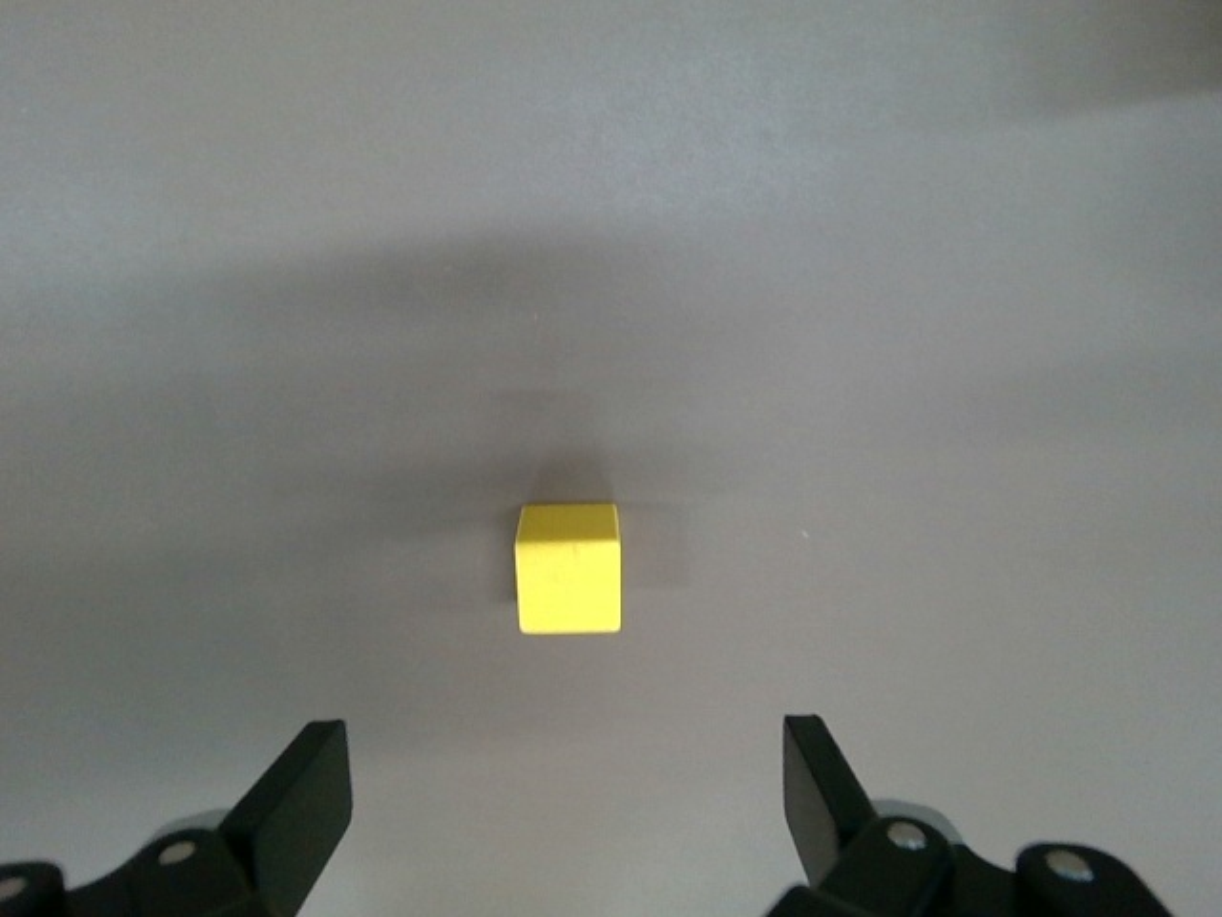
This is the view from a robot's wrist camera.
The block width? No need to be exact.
5 centimeters.
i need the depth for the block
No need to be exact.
35 centimeters.
